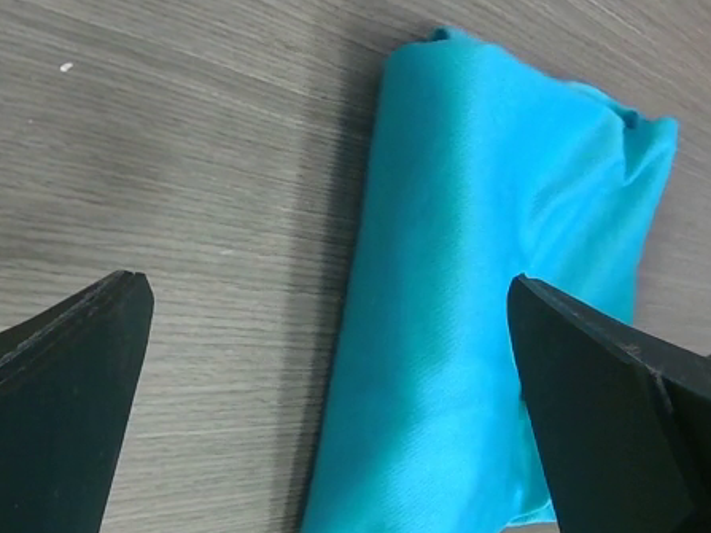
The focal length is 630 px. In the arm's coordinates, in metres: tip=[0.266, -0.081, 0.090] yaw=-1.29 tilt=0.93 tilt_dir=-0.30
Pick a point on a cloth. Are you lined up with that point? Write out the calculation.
Cloth: pixel (508, 171)
Where the gripper would land if lowered straight down: (193, 234)
Gap right in the picture ≈ 0.112 m
Gap up in the picture ≈ 0.018 m
Picture right, in the arm's axes = (cos(yaw), sin(yaw)) = (cos(-1.29), sin(-1.29)) = (0.277, -0.961)
Picture up, in the arm's axes = (-sin(yaw), cos(yaw)) = (0.961, 0.277)
Move = gap right * picture right + gap up * picture up = 0.112 * (0.277, -0.961) + 0.018 * (0.961, 0.277) = (0.048, -0.103) m
Target = tip + move = (0.266, -0.081) + (0.048, -0.103) = (0.314, -0.184) m
Distance to move = sqrt(0.048^2 + (-0.103)^2) = 0.114 m
Lined up (within 0.02 m)? 0.114 >= 0.02, so no
